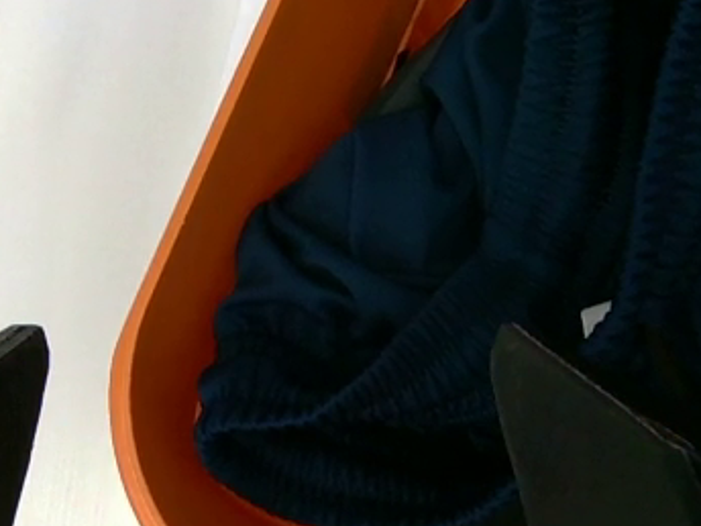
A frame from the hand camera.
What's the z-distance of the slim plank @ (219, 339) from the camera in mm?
no slim plank in this image
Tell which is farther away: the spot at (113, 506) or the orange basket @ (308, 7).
the spot at (113, 506)
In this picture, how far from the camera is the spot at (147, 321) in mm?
approx. 255 mm
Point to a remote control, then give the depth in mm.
remote control not found
